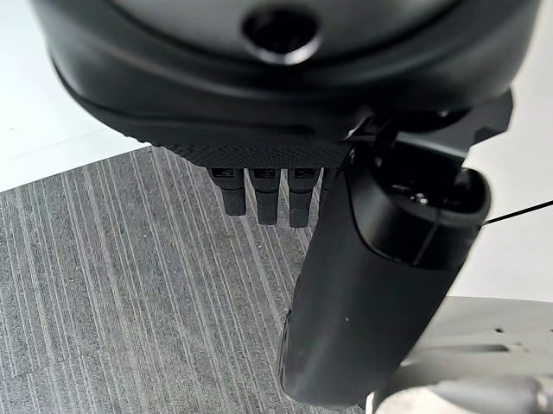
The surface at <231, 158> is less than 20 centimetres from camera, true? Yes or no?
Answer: yes
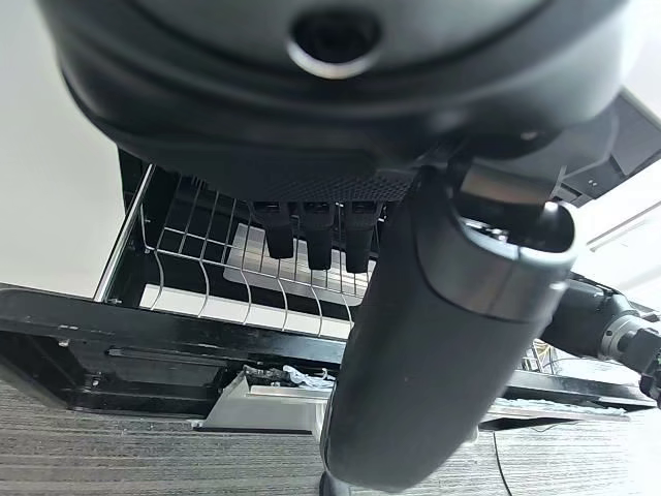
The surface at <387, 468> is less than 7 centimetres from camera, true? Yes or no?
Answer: no
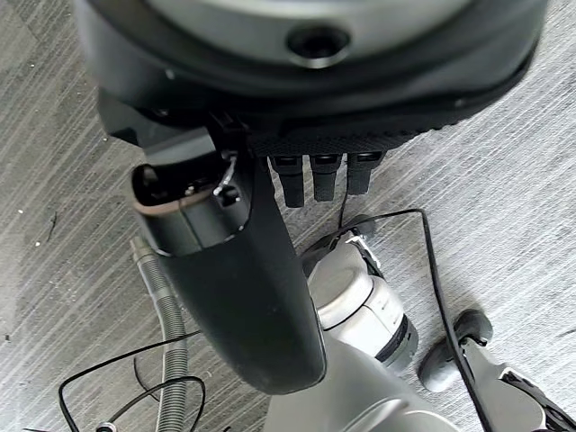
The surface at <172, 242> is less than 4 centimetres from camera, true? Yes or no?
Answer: no
